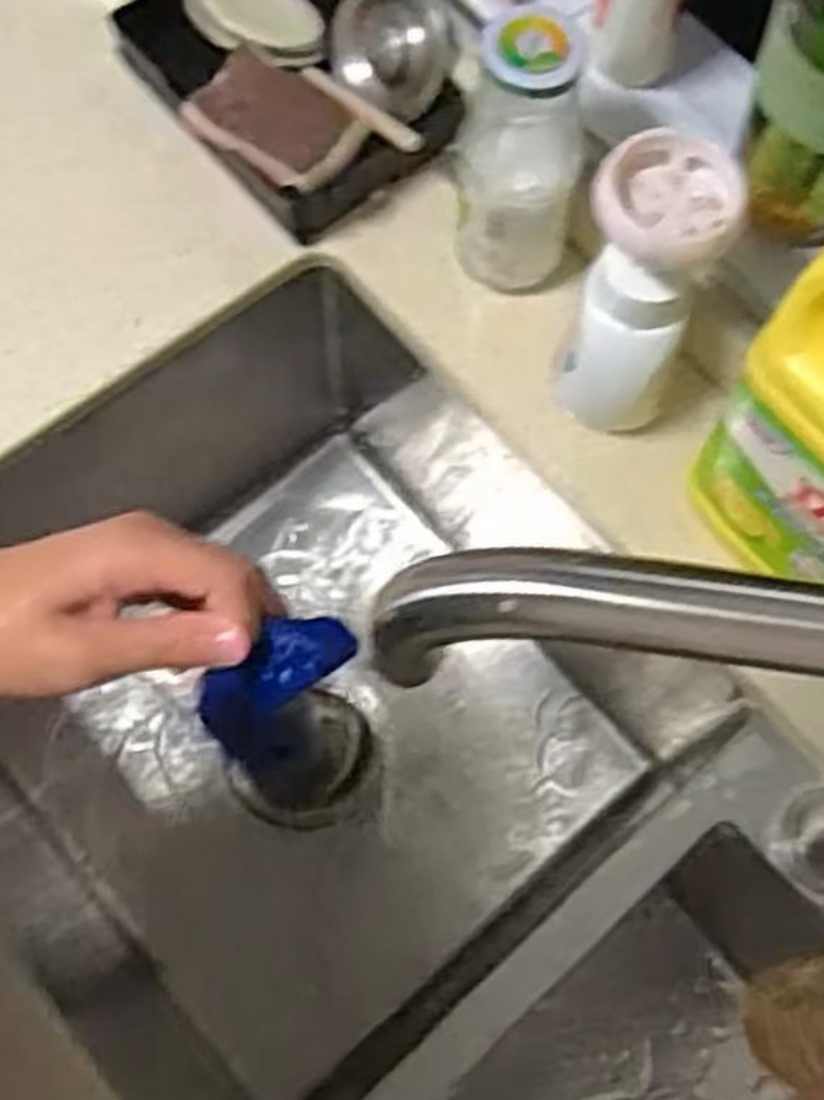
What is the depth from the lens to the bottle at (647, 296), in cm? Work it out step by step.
Edge pixels: (699, 134), (570, 417)
Real size across the view ≈ 15.6 cm
Apparent size = √((699 − 570)² + (417 − 134)²) = 311 px
Focal length ≈ 1120 px
Distance = focal length × real size / apparent size = 1120 × 15.6 / 311 = 56.2 cm
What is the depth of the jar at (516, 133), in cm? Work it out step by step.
Edge pixels: (551, 9), (489, 287)
Real size across the view ≈ 15.0 cm
Apparent size = √((551 − 489)² + (287 − 9)²) = 285 px
Distance = focal length × real size / apparent size = 1120 × 15.0 / 285 = 58.9 cm
